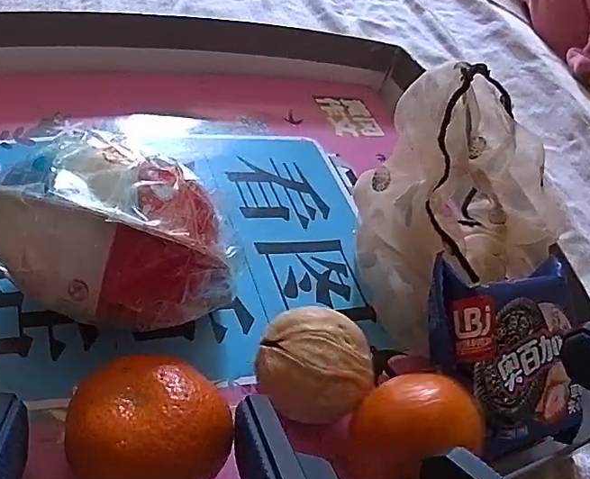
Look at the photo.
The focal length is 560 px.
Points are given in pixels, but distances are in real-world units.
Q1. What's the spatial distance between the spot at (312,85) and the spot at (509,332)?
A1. ~17.5 cm

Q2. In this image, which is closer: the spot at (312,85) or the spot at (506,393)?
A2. the spot at (506,393)

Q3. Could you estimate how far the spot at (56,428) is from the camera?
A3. ~13.0 cm

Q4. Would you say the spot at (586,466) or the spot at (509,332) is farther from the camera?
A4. the spot at (586,466)

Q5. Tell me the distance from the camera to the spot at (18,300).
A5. ~15.0 cm

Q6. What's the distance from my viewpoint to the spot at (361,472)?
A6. ~14.0 cm

